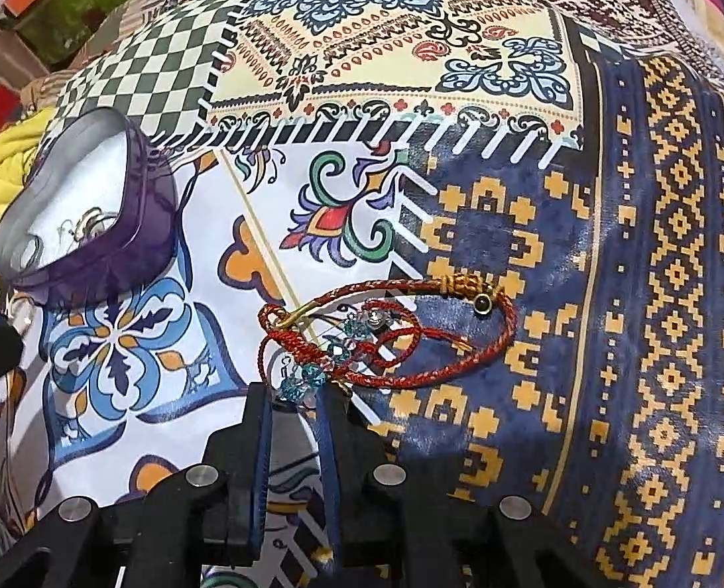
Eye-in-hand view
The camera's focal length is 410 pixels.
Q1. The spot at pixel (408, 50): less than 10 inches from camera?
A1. yes

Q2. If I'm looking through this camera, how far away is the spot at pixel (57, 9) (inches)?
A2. 34.3

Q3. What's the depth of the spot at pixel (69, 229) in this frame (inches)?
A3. 5.8

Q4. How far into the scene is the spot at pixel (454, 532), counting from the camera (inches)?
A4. 2.6

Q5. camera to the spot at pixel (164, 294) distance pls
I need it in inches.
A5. 5.8

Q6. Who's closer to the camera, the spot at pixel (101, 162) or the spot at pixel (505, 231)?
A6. spot at pixel (505, 231)

